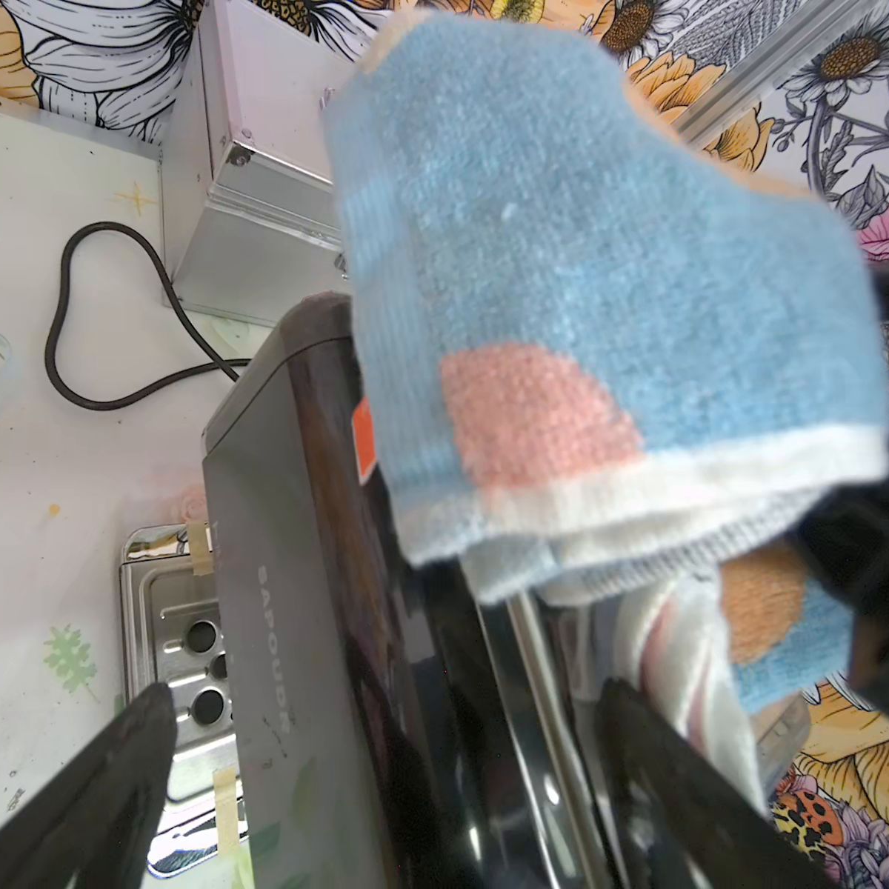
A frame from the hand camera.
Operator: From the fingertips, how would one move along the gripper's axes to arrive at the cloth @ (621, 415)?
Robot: right 35 millimetres, up 56 millimetres, forward 6 millimetres
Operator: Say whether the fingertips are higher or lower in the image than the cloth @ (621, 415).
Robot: lower
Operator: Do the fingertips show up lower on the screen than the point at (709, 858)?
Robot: no
